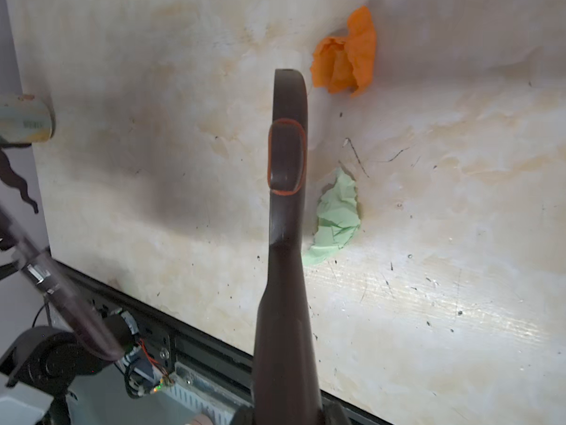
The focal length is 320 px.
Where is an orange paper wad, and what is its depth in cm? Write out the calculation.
Position in the image: (344, 56)
Opposite edges: (317, 46), (375, 53)
Span in the image = sqrt((375 - 317)^2 + (53 - 46)^2) = 58 px
Actual span: about 4.6 cm
Distance = focal length * actual span / span in the image = 320 * 4.6 / 58 = 25.4 cm
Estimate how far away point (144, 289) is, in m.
0.47
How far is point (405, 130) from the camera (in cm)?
23.7
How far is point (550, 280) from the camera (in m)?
0.21
